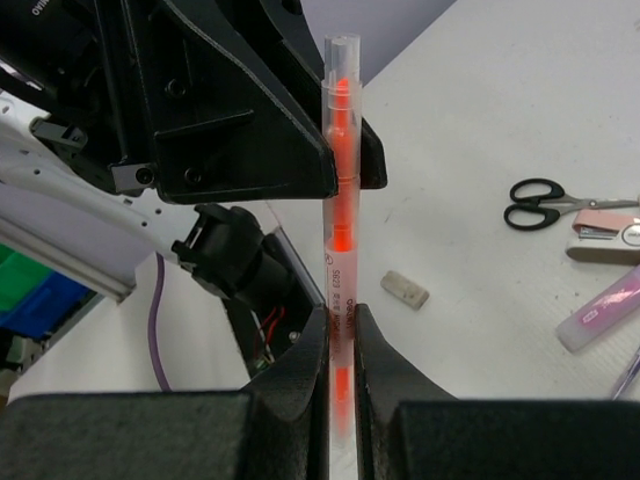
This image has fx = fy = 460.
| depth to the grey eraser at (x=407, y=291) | 45.5 centimetres. |
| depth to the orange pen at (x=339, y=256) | 13.0 centimetres. |
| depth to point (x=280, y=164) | 13.2 centimetres. |
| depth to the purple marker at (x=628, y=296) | 32.6 centimetres. |
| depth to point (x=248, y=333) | 57.1 centimetres. |
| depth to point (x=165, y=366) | 63.2 centimetres. |
